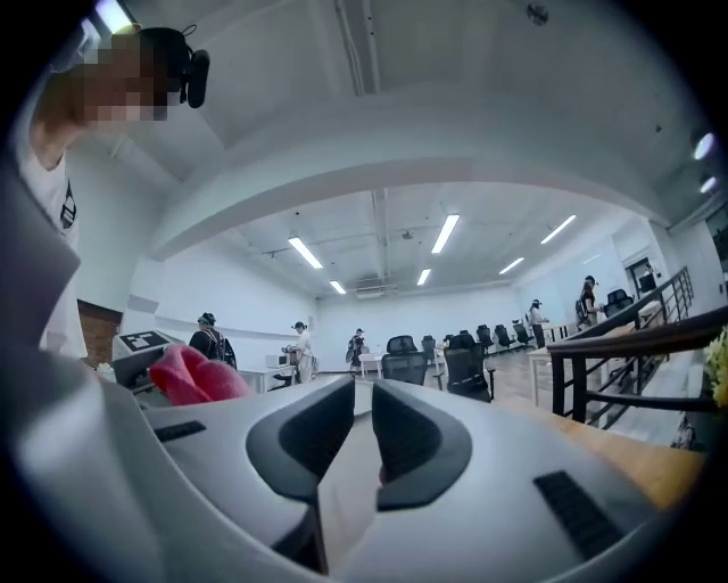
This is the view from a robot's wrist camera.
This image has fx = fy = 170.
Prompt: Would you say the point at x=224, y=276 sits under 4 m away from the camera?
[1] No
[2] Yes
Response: [2]

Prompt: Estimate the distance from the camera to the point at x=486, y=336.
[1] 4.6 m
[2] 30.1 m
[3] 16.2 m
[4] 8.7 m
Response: [1]

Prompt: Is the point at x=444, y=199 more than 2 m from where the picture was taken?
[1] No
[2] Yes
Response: [2]

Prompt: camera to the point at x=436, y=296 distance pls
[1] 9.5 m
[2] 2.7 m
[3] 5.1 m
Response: [3]

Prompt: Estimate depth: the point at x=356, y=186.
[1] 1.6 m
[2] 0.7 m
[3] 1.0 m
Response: [3]

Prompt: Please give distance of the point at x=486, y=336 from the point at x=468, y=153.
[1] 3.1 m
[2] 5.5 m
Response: [2]

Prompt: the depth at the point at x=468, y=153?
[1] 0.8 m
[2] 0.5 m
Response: [1]

